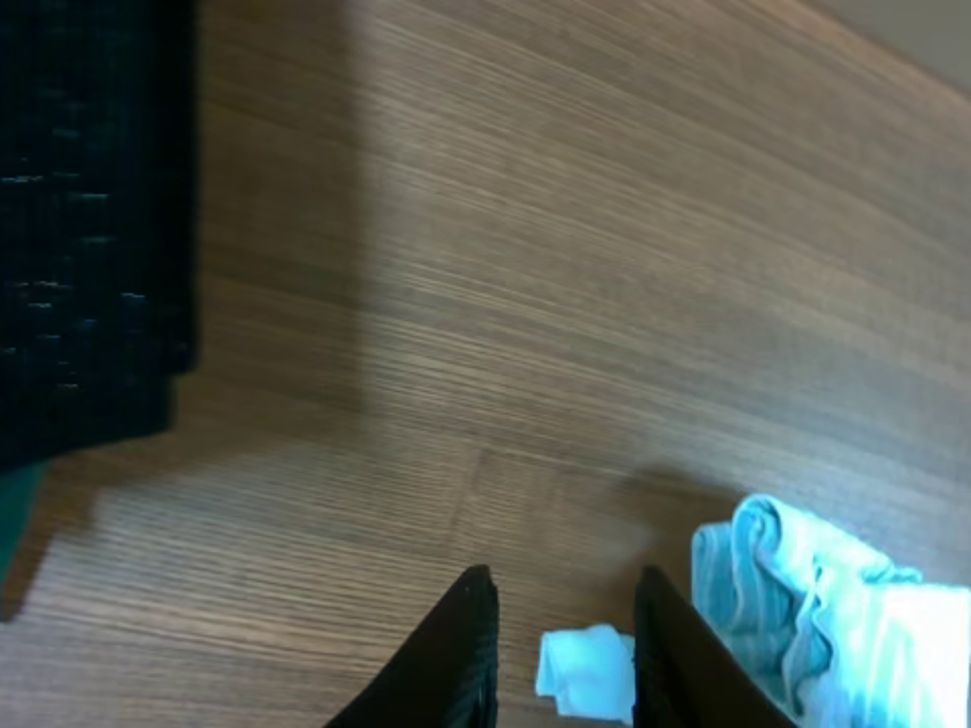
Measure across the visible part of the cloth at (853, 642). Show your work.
Physical span ≈ 13.9 cm
Edge pixels: (693, 565), (965, 696)
Span in the image = √((965 − 693)² + (696 − 565)²) = 302 px
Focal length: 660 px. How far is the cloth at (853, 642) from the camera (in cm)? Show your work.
Distance from the camera = focal length × physical span / span in the image = 660 × 13.9 / 302 = 30.4 cm
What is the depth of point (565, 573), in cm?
29.8
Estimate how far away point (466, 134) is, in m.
0.296
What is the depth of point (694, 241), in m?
0.331
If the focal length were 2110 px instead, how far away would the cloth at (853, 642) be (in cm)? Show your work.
Distance from the camera = focal length × physical span / span in the image = 2110 × 13.9 / 302 = 97.1 cm
